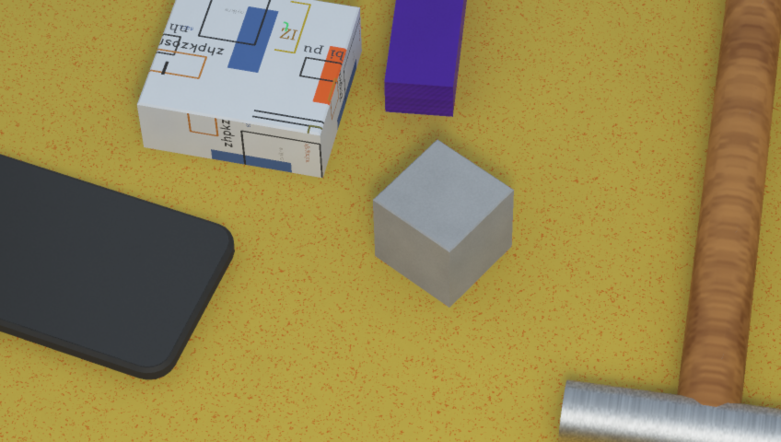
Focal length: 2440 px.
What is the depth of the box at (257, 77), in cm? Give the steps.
Actual size ≈ 8.3 cm
Opposite edges: (154, 60), (347, 93)
Apparent size = √((347 − 154)² + (93 − 60)²) = 196 px
Distance = focal length × actual size ÷ apparent size = 2440 × 8.3 ÷ 196 = 103.3 cm
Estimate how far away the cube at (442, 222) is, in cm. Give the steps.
Actual size ≈ 5.5 cm
Opposite edges: (405, 276), (480, 167)
Apparent size = √((480 − 405)² + (276 − 167)²) = 132 px
Distance = focal length × actual size ÷ apparent size = 2440 × 5.5 ÷ 132 = 101.7 cm
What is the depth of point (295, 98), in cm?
101.2
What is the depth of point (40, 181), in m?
1.017
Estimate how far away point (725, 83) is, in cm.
102.4
